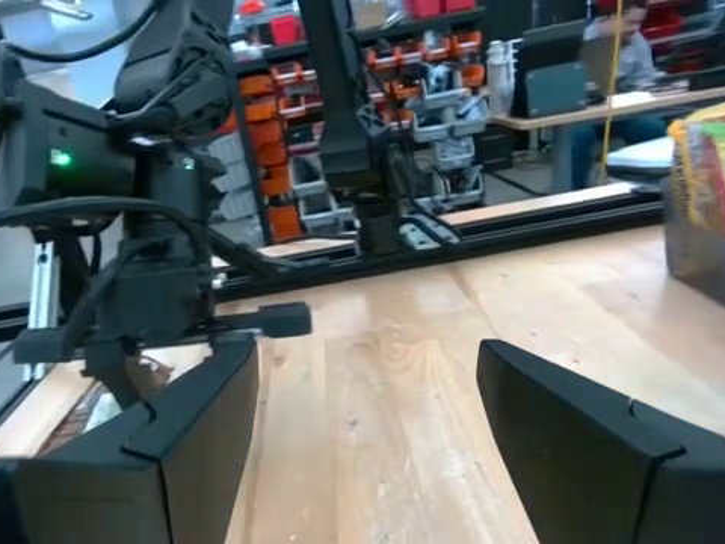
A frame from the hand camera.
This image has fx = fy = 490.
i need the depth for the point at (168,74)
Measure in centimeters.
29.4 cm, roughly.
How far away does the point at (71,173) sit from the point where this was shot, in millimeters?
It's 248 mm away.
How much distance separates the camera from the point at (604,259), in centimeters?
Depth: 51.7 cm.
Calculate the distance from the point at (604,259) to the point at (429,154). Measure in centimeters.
That's roughly 169.4 cm.
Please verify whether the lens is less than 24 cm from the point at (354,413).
No
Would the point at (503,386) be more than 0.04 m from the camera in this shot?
Yes
